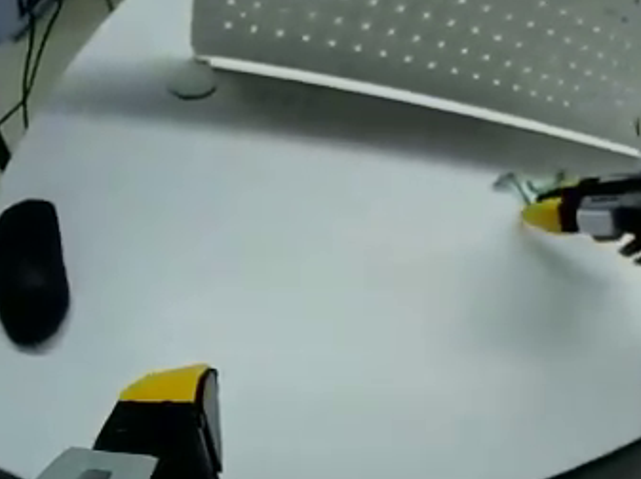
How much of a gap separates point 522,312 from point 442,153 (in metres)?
0.174

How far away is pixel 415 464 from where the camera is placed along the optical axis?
0.218 m

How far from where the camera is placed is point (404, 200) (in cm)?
33.2

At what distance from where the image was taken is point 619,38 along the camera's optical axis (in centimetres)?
30.5

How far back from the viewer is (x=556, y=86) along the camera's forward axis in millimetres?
373

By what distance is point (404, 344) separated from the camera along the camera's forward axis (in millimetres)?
263

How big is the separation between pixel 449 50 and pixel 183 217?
0.950 feet

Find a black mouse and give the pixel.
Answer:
(27, 270)

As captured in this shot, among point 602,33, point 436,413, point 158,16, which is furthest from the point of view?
point 158,16

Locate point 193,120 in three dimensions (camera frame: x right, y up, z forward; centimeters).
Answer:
(-11.8, 9.9, 33.8)

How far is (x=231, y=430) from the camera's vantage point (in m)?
0.217

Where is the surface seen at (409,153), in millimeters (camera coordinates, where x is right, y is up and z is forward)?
(83, 81, 365)

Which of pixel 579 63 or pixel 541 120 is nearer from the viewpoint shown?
pixel 579 63

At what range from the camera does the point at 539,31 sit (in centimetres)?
31.7

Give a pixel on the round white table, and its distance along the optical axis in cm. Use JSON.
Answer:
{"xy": [312, 286], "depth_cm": 27.8}

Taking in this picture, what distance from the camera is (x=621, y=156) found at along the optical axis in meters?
0.445

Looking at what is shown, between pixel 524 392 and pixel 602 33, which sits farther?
pixel 602 33

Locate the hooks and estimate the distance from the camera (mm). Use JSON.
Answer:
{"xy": [514, 185], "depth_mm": 366}

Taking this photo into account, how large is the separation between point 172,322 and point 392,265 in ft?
0.534

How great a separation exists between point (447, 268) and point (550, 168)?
0.210 metres
